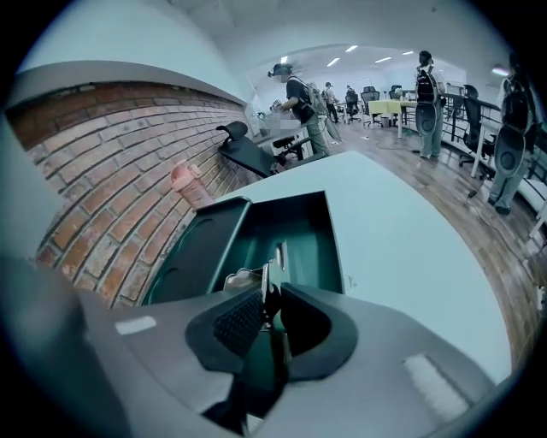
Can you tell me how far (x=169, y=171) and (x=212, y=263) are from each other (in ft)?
1.921

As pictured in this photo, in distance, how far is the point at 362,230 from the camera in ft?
0.561

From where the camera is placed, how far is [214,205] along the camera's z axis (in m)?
0.237

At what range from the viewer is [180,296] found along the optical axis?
4.90 inches

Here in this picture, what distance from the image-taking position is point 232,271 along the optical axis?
0.160 m

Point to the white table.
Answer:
(402, 249)

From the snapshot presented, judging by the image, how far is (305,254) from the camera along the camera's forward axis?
0.190m

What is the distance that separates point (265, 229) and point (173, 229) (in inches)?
17.12

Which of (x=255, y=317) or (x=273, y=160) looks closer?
(x=255, y=317)

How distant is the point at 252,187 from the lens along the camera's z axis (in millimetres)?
424

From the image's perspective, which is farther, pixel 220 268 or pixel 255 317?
pixel 220 268

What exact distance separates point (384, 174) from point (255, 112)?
295.9 cm

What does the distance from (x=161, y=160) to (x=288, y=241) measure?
64.3 cm

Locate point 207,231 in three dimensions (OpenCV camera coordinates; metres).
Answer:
(-0.111, 0.019, 0.200)

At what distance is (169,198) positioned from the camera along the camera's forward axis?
17.98 inches

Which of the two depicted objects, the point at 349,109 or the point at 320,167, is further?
the point at 349,109

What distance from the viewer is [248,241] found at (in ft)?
0.748

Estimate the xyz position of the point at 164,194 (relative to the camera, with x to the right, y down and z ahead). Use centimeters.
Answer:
(-45.3, -10.4, 43.5)

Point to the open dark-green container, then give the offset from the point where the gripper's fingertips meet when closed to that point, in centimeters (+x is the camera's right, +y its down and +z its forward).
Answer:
[303, 235], offset (5.7, -2.6, 10.7)
